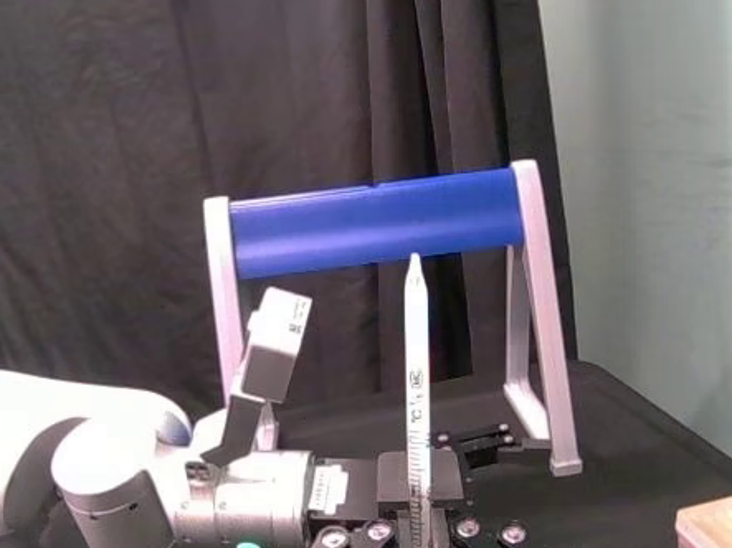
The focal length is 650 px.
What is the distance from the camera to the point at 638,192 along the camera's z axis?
1114mm

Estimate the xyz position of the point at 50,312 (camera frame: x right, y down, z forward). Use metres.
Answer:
(-0.673, 0.082, 1.401)

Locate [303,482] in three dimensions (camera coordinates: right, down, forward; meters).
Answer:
(-0.036, 0.121, 0.386)

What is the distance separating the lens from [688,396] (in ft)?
3.583

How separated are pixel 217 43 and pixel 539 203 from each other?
2.767 feet

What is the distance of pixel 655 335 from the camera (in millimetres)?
1151

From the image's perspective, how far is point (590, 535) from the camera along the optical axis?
1.680 feet

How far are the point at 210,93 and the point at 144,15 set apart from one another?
193 mm

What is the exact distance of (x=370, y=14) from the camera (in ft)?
3.372

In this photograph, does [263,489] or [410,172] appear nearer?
[263,489]

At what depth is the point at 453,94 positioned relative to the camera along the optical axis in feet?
2.959

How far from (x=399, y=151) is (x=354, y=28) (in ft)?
0.775

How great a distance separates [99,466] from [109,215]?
1.036m

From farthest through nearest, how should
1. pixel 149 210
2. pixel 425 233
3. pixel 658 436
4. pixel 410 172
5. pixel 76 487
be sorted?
pixel 149 210
pixel 410 172
pixel 658 436
pixel 425 233
pixel 76 487

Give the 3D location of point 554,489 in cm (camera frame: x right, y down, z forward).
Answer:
(16.4, 18.8, 57.4)

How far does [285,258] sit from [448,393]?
306 mm

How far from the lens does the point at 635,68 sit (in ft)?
3.440

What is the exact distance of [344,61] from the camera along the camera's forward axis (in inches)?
44.25

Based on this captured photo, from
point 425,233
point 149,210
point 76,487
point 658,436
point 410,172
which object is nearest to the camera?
point 76,487

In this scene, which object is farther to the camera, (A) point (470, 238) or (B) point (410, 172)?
(B) point (410, 172)

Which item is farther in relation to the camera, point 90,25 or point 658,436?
point 90,25

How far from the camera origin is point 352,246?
57.2 centimetres

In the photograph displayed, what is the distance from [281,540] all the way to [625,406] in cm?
45.3
